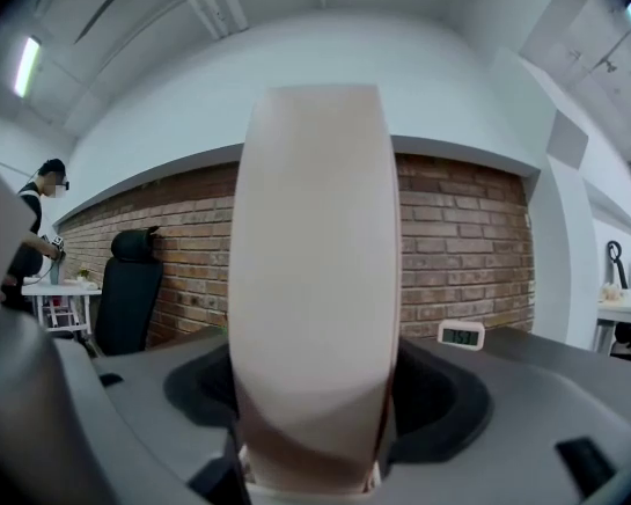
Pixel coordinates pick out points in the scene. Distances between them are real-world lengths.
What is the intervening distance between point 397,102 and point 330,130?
73.0 cm

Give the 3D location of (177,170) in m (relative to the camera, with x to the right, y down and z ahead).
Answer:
(-0.650, -0.377, 0.654)

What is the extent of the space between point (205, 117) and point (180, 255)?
2.075ft

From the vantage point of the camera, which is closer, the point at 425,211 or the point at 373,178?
the point at 373,178

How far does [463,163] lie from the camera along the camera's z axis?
562 mm

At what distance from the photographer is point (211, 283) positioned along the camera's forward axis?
0.640m

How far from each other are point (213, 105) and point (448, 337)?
4.257ft

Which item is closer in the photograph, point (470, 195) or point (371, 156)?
point (371, 156)

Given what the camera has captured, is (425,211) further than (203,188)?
No

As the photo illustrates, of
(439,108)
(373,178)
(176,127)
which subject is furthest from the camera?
(176,127)

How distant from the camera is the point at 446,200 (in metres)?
0.561

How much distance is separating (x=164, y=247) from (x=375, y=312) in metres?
0.987

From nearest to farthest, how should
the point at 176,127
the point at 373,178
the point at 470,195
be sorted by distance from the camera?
the point at 373,178 < the point at 470,195 < the point at 176,127

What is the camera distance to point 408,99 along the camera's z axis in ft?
1.578

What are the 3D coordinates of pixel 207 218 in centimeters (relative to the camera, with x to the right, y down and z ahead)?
(-46.0, -14.3, 67.3)

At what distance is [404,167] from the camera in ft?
1.939

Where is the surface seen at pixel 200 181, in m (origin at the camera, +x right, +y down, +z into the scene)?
(-0.538, -0.328, 0.701)

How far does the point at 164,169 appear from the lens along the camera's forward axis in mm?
631

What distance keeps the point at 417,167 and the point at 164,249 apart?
1.176 meters

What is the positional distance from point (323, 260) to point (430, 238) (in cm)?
65.4

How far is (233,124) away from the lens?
0.557 meters

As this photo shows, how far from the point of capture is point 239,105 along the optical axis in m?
0.571

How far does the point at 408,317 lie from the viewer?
1.773 feet
